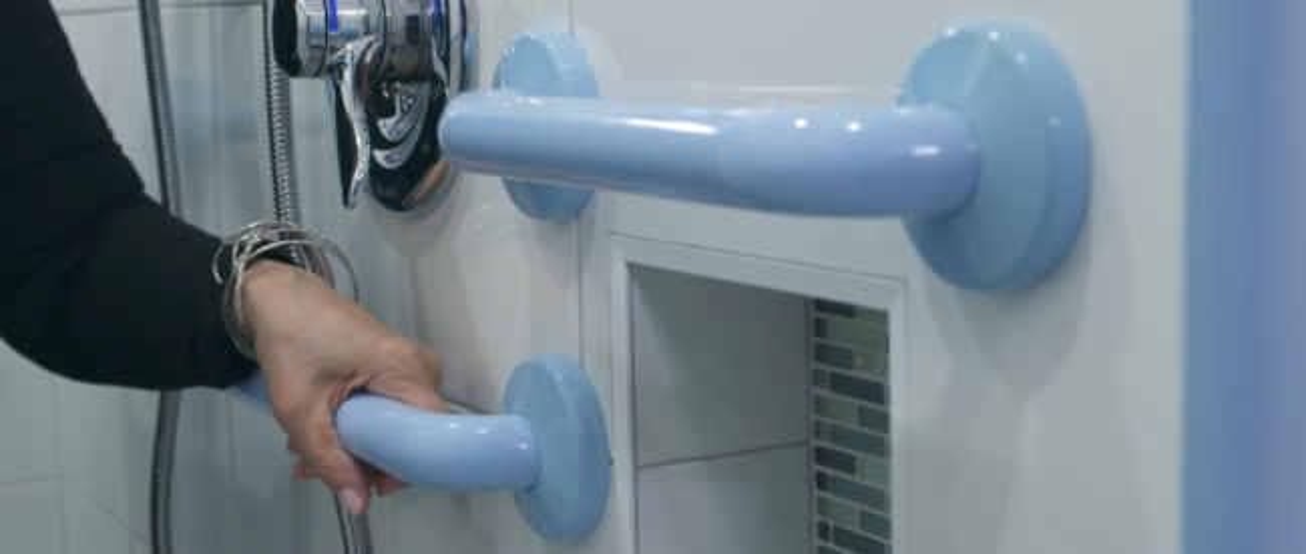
Camera distance of the silver bracelet at pixel (260, 245)? A rough figure will do. 110 centimetres
Camera distance of the blue grab bar at pixel (812, 161)? A rough figure will do. 66 centimetres
Ignore everything else; how wide is the silver bracelet at pixel (260, 245)? A rough figure will do. 6 centimetres
Could you work out the distance between the silver bracelet at pixel (260, 245) and the blue grab bar at pixel (812, 161)? A rough figure will do. 51 centimetres
